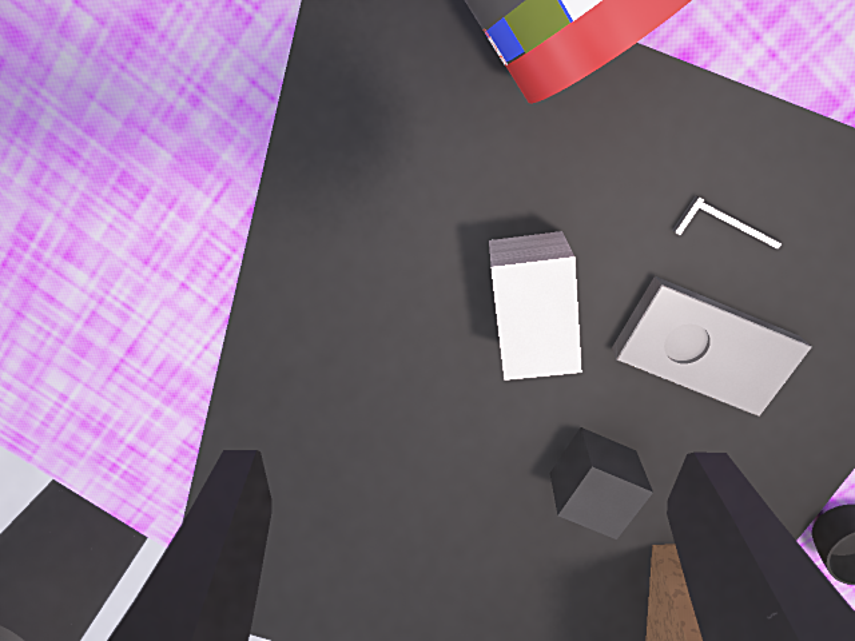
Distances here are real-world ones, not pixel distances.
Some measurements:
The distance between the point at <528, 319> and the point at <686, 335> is 0.080 m.
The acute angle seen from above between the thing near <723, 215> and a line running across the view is 26 deg.
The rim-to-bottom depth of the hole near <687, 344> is 0.003 m.
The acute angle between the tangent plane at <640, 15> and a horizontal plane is 4 deg.
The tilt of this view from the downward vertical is 24 deg.
